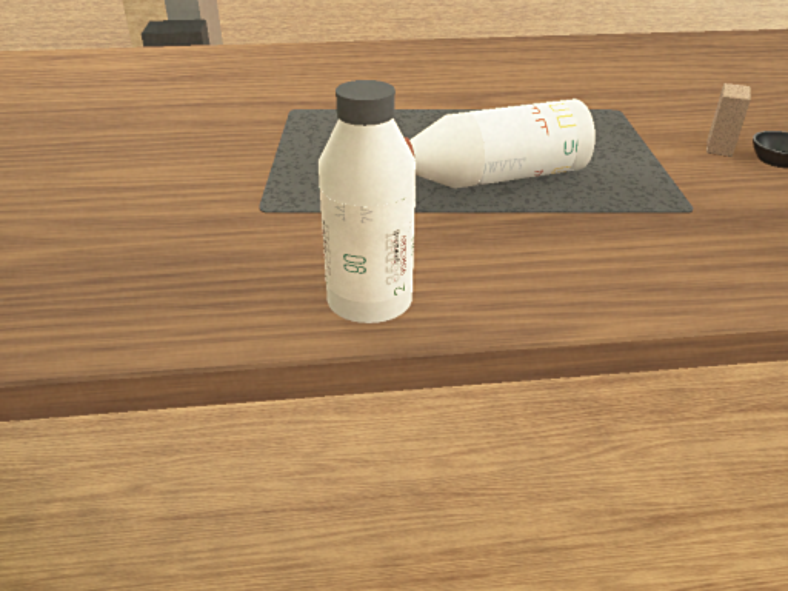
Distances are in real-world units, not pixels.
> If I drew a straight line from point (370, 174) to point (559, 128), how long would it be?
approx. 0.23 m
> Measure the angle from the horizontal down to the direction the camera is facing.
approx. 36 degrees
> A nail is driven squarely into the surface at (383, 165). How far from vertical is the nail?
approx. 63 degrees
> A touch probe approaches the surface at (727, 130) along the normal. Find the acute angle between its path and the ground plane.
approx. 0 degrees
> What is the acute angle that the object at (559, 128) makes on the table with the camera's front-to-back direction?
approx. 72 degrees
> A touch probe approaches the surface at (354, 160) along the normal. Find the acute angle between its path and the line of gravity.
approx. 63 degrees
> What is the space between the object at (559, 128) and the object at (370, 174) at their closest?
approx. 0.09 m
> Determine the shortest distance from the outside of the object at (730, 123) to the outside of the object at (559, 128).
approx. 0.13 m
